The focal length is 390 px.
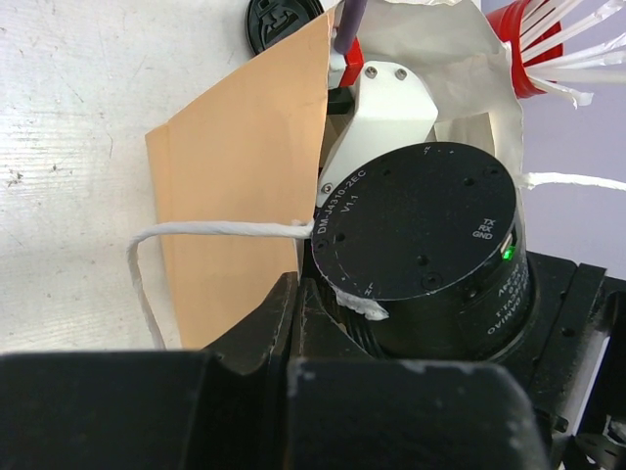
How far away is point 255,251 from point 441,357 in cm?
12.1

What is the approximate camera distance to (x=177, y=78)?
0.347 metres

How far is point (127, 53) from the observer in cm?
32.1

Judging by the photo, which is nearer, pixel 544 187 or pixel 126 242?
pixel 126 242

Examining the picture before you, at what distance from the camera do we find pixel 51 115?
0.294 meters

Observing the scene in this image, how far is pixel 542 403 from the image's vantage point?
0.108m

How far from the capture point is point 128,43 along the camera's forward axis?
1.055ft

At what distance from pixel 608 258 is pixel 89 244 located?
0.669 metres

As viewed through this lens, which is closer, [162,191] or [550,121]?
[162,191]

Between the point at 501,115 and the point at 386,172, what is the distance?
0.103 m

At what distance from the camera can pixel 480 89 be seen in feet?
0.621

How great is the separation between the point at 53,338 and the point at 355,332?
11.57 inches

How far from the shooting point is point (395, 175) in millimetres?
122

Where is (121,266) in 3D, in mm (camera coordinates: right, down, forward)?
(-164, 24, 331)

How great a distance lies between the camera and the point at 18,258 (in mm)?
288

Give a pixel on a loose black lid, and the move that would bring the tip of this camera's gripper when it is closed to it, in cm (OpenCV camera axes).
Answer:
[279,21], offset (-2.7, -23.6, 23.4)

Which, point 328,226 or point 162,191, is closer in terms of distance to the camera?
point 328,226

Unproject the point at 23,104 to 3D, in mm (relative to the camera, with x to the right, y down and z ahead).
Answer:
(-215, -101, 284)
